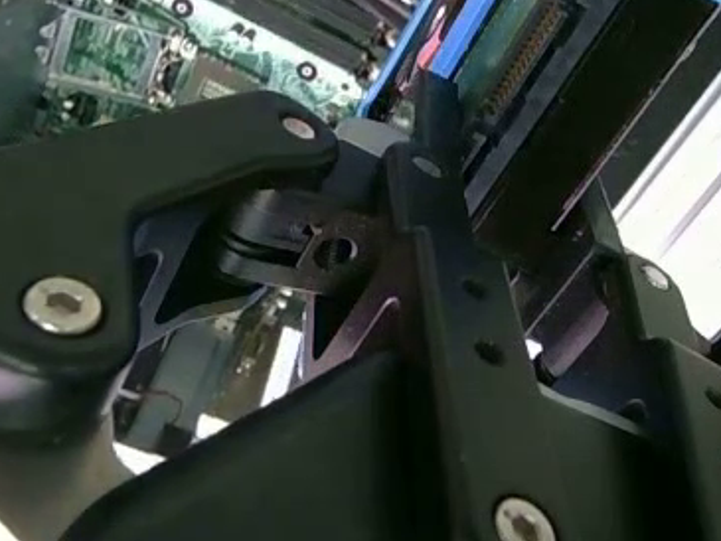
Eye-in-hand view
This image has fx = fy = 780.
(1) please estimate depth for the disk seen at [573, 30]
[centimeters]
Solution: approximately 11.9 cm
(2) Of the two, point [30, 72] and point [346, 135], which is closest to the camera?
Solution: point [346, 135]
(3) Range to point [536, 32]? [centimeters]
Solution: approximately 12.5 cm
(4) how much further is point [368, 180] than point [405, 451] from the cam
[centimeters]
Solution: approximately 4.4 cm
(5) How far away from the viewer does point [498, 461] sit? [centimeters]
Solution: approximately 7.0 cm
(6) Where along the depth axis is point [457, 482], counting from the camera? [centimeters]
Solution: approximately 6.7 cm
